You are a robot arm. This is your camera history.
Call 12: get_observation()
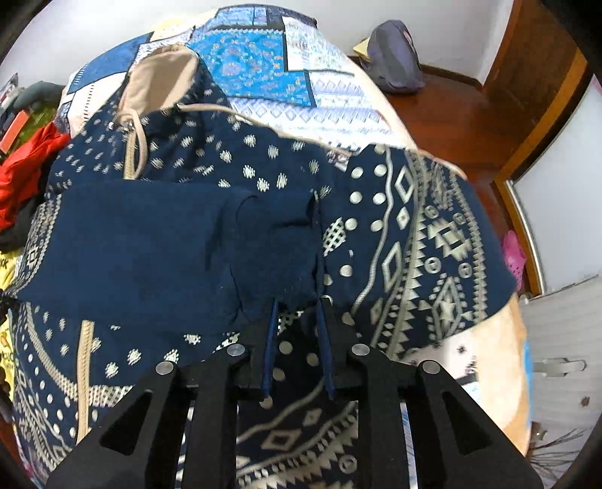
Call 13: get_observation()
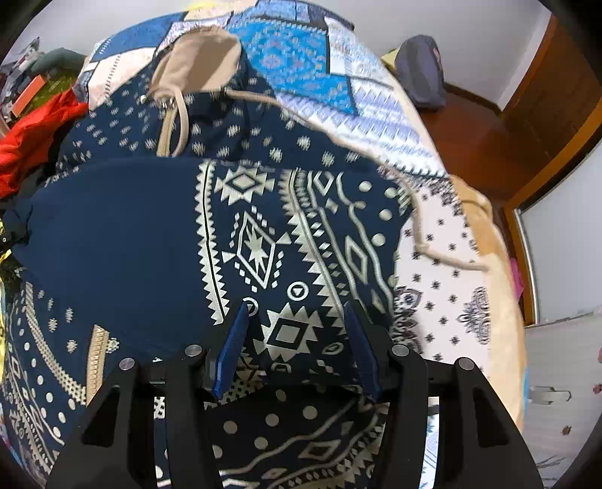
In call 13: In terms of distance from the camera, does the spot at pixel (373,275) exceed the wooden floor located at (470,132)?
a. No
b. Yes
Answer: a. No
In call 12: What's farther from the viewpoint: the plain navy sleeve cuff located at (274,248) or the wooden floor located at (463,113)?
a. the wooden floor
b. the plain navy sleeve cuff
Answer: a. the wooden floor
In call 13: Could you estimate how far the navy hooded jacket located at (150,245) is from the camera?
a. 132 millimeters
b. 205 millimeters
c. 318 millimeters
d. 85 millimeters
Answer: a. 132 millimeters
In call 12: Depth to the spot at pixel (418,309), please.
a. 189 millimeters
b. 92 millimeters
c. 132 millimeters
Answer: c. 132 millimeters
